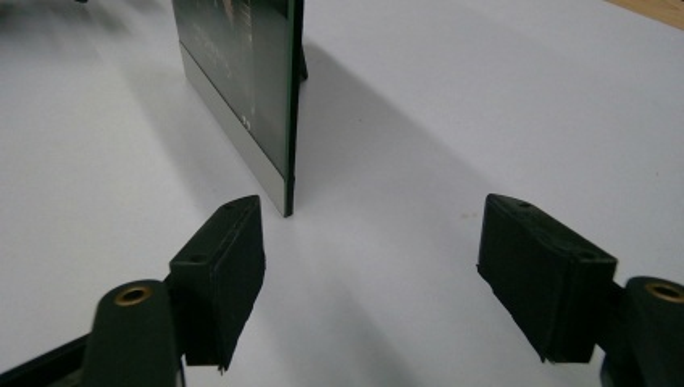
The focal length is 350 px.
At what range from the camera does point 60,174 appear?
0.217m

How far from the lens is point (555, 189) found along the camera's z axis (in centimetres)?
19.6

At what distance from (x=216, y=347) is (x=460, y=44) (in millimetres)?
280

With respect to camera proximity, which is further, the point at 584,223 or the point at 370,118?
the point at 370,118

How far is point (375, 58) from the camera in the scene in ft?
0.885

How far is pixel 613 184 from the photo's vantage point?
0.196m

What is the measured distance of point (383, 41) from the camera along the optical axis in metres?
0.283

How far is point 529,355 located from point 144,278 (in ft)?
0.605

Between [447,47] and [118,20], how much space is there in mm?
296

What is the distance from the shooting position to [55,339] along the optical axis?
0.161m

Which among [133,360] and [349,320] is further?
[349,320]

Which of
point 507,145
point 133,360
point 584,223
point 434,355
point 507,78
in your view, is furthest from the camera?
point 507,78

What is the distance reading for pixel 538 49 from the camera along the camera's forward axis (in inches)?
10.58

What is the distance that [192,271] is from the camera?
0.219ft

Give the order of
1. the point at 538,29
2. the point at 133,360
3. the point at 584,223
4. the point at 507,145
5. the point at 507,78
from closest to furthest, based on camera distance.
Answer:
the point at 133,360, the point at 584,223, the point at 507,145, the point at 507,78, the point at 538,29

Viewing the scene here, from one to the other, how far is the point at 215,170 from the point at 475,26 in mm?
237

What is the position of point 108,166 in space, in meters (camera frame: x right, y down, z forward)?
(-0.147, -0.017, 0.219)

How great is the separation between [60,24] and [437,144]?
35.4 cm

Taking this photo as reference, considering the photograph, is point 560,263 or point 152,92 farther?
point 152,92

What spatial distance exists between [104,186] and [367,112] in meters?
0.171

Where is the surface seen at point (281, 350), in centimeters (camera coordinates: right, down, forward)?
(-2.7, 7.0, 15.4)

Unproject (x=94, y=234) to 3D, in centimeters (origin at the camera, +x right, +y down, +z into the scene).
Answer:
(-13.6, 2.3, 19.2)

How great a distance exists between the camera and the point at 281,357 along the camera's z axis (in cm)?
15.3
